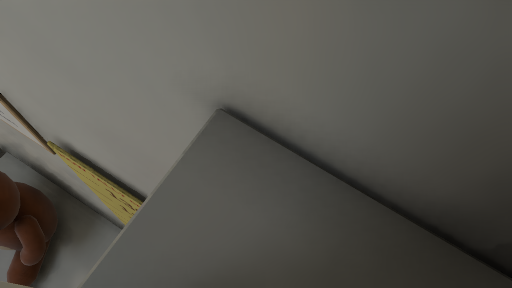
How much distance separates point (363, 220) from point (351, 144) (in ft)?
0.139

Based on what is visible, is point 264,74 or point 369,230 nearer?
point 264,74

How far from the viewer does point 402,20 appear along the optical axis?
0.369 feet

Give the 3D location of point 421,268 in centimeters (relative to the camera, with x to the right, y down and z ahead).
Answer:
(7.9, 5.9, 18.7)

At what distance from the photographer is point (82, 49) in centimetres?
26.9

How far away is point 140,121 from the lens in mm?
327

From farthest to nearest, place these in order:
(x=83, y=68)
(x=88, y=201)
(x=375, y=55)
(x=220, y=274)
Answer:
(x=88, y=201) > (x=83, y=68) > (x=220, y=274) > (x=375, y=55)

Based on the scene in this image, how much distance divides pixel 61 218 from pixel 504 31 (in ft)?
5.635

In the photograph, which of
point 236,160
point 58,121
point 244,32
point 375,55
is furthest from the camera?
point 58,121

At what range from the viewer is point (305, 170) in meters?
0.204

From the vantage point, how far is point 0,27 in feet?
1.093

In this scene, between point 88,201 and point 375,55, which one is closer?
point 375,55

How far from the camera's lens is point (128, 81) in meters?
0.269

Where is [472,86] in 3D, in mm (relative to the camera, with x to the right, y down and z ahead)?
(65, -17, 117)

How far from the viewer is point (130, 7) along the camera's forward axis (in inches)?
7.46

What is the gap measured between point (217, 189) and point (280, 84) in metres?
0.062

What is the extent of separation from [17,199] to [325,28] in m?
1.335

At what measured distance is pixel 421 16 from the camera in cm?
10.8

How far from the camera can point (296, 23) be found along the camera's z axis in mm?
137

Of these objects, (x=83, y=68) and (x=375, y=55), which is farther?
(x=83, y=68)

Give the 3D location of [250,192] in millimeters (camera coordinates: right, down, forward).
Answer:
(-3, 24, 196)

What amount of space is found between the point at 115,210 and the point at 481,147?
0.945 m

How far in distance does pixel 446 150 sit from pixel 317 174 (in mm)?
71
